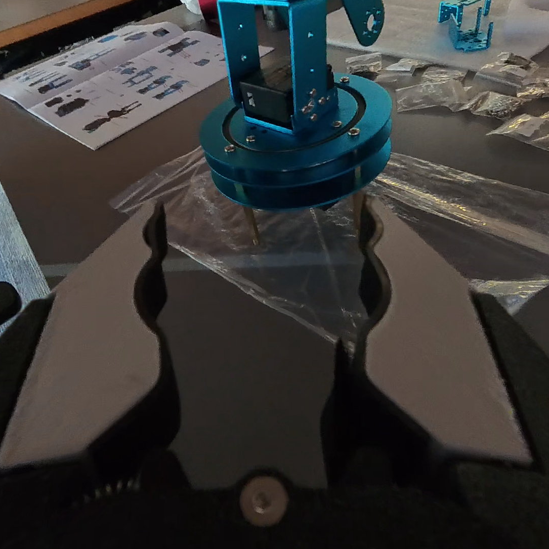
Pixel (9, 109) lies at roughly 56.2 centimeters from the camera.
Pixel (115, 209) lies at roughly 34.6 centimeters from the camera.
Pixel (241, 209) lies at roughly 31.5 centimeters from the camera.
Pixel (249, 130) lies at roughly 24.3 centimeters from the camera.
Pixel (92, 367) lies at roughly 7.5 centimeters from the camera.
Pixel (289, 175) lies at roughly 21.5 centimeters from the camera.
